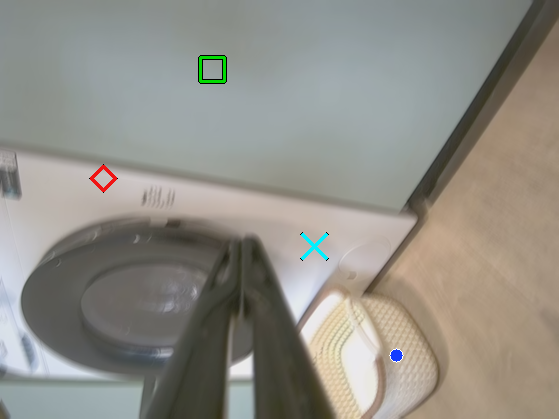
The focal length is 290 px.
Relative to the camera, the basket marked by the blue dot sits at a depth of 46.5cm.
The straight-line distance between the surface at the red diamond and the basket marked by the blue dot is 51.1cm.
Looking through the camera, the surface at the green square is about 32.0cm away.
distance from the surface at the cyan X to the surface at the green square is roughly 34.1cm
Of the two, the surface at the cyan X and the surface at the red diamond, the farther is the surface at the cyan X.
